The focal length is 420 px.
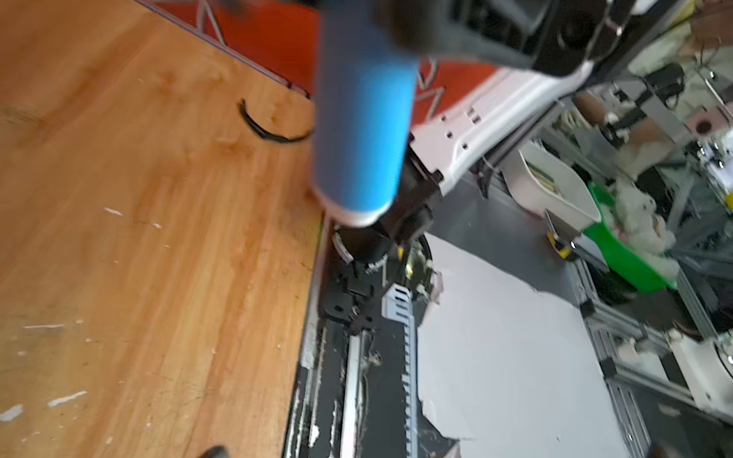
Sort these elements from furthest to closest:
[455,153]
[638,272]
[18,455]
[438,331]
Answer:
[638,272] → [438,331] → [455,153] → [18,455]

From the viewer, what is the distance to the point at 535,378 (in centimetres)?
55.7

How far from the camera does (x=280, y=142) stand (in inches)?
22.06

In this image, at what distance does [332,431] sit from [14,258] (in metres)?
0.27

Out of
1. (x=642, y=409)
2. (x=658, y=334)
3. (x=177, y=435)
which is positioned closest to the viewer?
(x=177, y=435)

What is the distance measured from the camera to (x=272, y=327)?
1.349 feet

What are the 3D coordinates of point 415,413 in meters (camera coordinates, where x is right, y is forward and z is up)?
(0.054, 0.434, -0.177)

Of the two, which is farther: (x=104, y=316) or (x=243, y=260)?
(x=243, y=260)

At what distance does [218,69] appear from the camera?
1.896ft

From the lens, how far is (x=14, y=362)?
1.020 ft

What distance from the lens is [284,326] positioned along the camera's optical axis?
1.370ft

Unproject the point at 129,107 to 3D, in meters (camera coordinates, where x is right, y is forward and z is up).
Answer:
(-0.235, 0.472, 0.115)

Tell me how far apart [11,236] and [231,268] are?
0.501ft

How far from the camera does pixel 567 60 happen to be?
9.4cm

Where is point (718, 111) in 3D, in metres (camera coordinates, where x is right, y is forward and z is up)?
(0.569, 0.605, 0.178)

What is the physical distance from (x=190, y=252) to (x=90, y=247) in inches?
2.79

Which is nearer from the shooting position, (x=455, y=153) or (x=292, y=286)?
(x=455, y=153)

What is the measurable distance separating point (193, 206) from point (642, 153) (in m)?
1.31

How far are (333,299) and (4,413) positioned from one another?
0.25m

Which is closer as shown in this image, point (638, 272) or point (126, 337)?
point (126, 337)

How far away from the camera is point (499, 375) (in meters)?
0.53

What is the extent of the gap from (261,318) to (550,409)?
15.46 inches

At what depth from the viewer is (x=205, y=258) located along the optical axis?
41.8 cm
